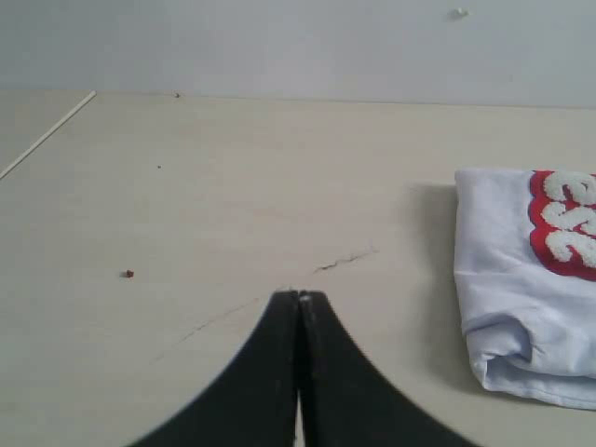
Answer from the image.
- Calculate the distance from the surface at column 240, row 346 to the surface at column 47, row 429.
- About 4.8 inches.
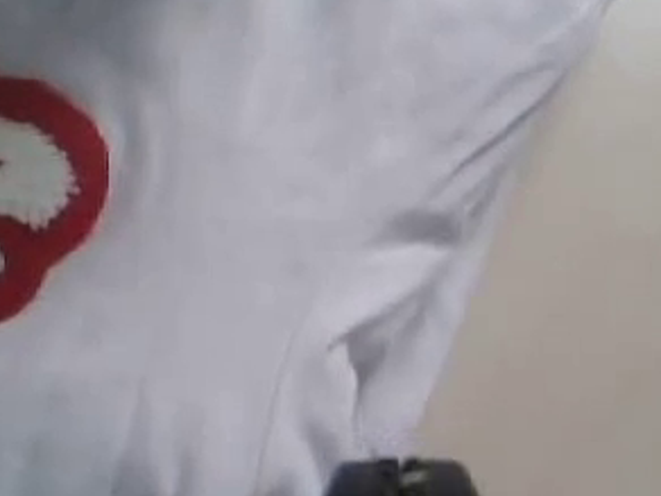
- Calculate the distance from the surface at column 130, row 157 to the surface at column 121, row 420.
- About 2.6 inches.
